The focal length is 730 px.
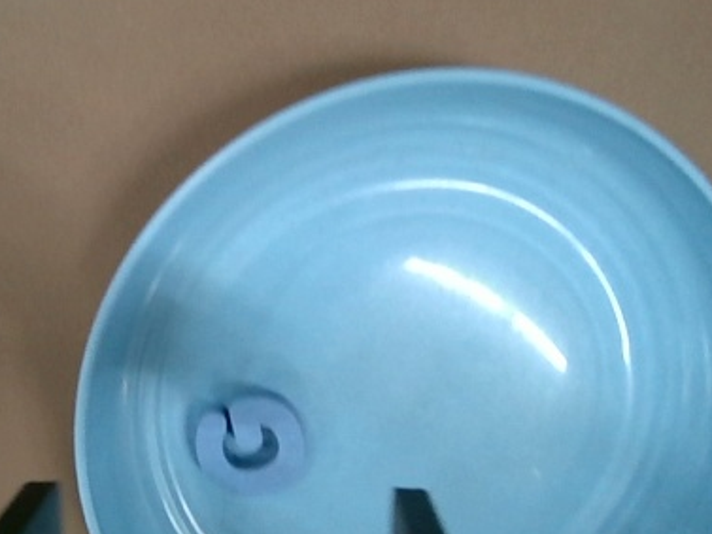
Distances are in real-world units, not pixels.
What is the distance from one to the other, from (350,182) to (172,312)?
6.1 centimetres

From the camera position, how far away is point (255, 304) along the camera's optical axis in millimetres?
209

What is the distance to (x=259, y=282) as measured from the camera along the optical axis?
0.207 meters

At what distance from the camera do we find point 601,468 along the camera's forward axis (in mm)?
243

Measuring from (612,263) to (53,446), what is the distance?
17.5 centimetres

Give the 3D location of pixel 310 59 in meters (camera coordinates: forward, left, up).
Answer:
(0.203, 0.013, 0.058)

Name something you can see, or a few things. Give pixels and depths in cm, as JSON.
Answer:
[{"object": "small blue letter", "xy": [250, 442], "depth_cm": 21.4}]

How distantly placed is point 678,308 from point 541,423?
5.4 centimetres

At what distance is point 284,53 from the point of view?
0.202 meters

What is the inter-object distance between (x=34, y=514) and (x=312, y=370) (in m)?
0.099

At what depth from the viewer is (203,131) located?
20.1 centimetres

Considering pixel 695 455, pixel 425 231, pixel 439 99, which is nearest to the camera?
pixel 439 99

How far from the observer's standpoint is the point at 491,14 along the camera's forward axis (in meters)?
0.212

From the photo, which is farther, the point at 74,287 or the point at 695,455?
the point at 695,455

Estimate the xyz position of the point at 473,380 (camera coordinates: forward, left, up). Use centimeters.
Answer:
(22.9, -3.5, -3.5)

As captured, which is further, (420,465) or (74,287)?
(420,465)

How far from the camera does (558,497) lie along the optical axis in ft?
0.798

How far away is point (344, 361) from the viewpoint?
219 millimetres
